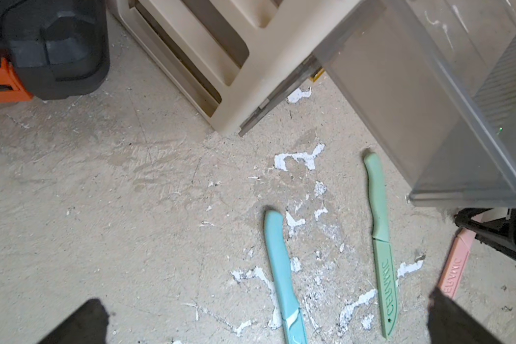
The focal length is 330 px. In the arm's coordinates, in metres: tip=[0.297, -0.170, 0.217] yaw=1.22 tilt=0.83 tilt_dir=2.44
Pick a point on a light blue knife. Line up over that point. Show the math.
Light blue knife: at (296, 336)
Where the gripper would land: (187, 264)
Error right in the image ≈ 0.098 m
Error up in the image ≈ -0.059 m
Image right, in the arm's axes = (cos(yaw), sin(yaw)) = (cos(1.22), sin(1.22)) = (0.344, 0.939)
Image up, in the arm's axes = (-sin(yaw), cos(yaw)) = (-0.939, 0.344)
Move = error right × image right + error up × image up = 0.098 × (0.344, 0.939) + (-0.059) × (-0.939, 0.344) = (0.089, 0.072) m
New position = tip + move = (0.297, -0.170) + (0.089, 0.072) = (0.386, -0.098) m
Length of the move = √(0.089² + 0.072²) = 0.114 m
Lined up already (within 0.02 m)? 0.114 ≥ 0.02, so no
